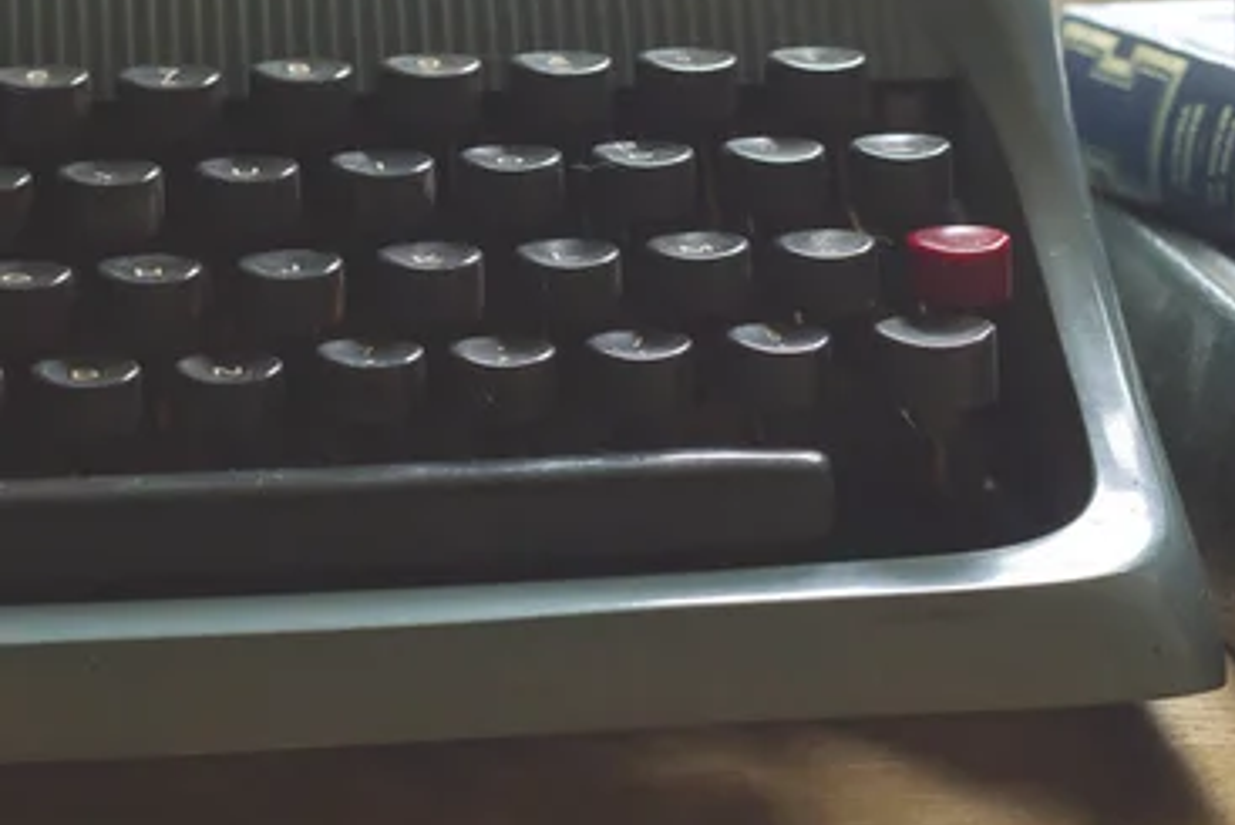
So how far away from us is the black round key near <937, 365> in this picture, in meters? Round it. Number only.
0.53
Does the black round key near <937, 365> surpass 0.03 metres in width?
no
